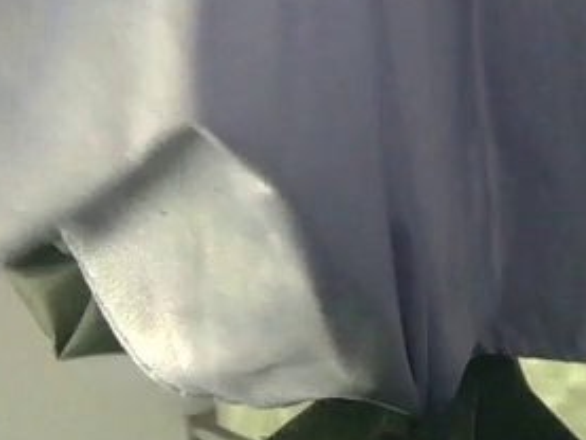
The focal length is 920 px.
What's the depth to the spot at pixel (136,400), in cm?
87 centimetres
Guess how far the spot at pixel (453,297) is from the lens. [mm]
138 millimetres
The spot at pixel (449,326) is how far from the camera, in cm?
13 centimetres
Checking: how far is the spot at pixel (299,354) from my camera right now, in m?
0.13 metres
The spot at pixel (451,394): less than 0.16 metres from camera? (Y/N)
Y
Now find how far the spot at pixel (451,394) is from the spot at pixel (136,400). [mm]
792 millimetres
